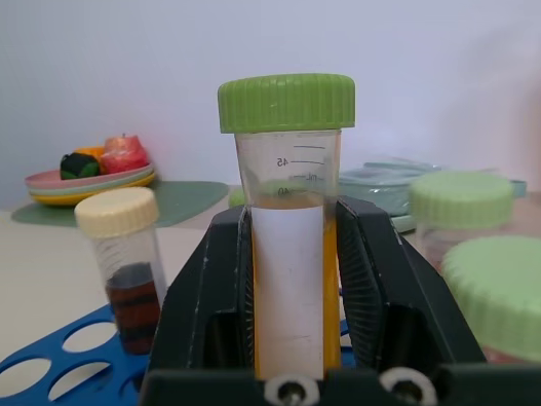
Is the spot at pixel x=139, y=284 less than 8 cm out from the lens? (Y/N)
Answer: N
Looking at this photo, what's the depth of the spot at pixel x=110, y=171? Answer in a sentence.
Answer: The camera is separated from the spot at pixel x=110, y=171 by 64.9 cm.
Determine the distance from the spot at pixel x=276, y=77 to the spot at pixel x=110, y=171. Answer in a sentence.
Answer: Measured in 3D, the distance from the spot at pixel x=276, y=77 to the spot at pixel x=110, y=171 is 62.3 cm.
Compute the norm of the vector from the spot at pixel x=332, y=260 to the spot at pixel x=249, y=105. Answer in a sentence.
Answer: The straight-line distance between the spot at pixel x=332, y=260 and the spot at pixel x=249, y=105 is 4.3 cm.
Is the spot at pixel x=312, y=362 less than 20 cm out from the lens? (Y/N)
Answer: Y
